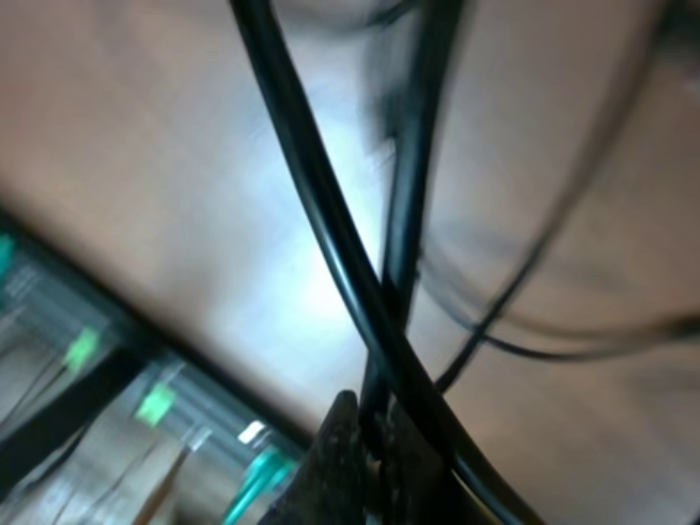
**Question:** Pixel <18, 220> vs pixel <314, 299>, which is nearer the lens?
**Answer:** Pixel <314, 299>.

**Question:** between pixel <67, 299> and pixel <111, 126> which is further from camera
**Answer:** Pixel <67, 299>.

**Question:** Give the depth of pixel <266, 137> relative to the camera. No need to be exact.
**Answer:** 24cm.

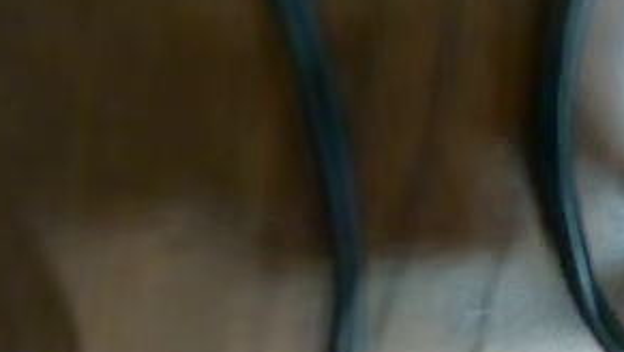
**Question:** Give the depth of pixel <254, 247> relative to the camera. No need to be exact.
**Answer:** 10cm.

